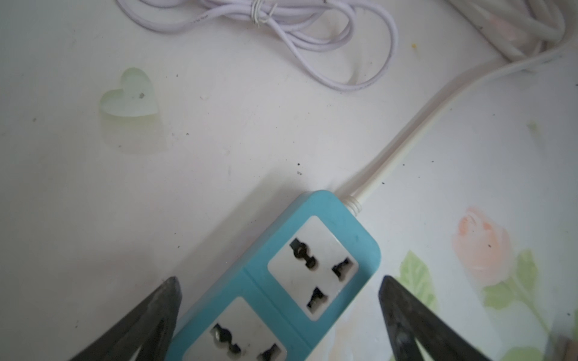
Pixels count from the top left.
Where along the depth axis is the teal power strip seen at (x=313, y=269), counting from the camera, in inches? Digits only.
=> 4.0
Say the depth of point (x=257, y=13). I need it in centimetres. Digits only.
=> 13.7
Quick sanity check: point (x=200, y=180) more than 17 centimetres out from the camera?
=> No
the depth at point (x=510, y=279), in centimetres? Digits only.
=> 14.4
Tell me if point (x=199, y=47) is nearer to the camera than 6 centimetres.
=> No
